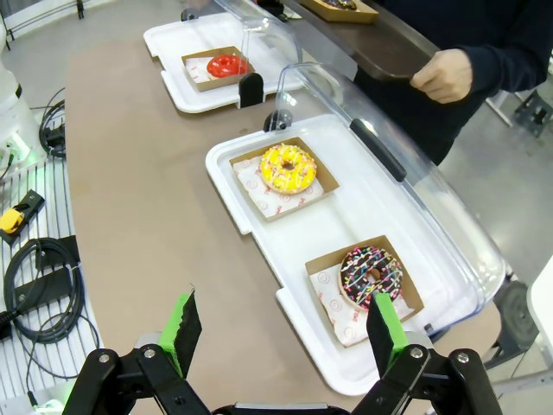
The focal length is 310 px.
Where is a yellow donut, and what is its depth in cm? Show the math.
Location: (289, 169)
Opposite edges: (268, 150), (306, 187)
Apparent size = sqrt((306 - 268)^2 + (187 - 150)^2) = 53 px
True size: about 9.1 cm
Distance = focal length * true size / apparent size = 310 * 9.1 / 53 = 53.2 cm
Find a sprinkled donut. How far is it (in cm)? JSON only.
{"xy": [369, 268], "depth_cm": 42.5}
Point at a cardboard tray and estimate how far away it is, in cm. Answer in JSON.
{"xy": [325, 177], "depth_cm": 52.6}
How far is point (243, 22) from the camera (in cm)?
51.1
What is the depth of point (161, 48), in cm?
73.9
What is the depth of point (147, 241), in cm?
45.7
